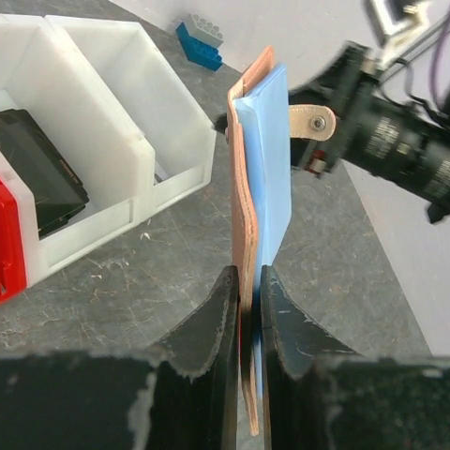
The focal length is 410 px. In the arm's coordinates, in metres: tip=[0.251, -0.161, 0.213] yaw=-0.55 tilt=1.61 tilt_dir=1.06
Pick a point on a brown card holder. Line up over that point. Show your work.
Brown card holder: pixel (247, 202)
Going straight down, the gripper lands at: (35, 413)
Gap right in the picture ≈ -0.029 m (as if seen from straight overhead; perspective puts the point's pixel right of the landing spot)
Gap up in the picture ≈ -0.005 m (as if seen from straight overhead; perspective puts the point's pixel above the landing spot)
Picture right, in the arm's axes = (cos(yaw), sin(yaw)) = (cos(-0.55), sin(-0.55)) = (0.853, -0.523)
Picture up, in the arm's axes = (-sin(yaw), cos(yaw)) = (0.523, 0.853)
Move = gap right · picture right + gap up · picture up = -0.029 · (0.853, -0.523) + (-0.005) · (0.523, 0.853) = (-0.027, 0.011) m
Target = tip + move = (0.251, -0.161) + (-0.027, 0.011) = (0.224, -0.150) m
Distance to move = √((-0.027)² + 0.011²) = 0.029 m
Lined up already (within 0.02 m)? 0.029 ≥ 0.02, so no
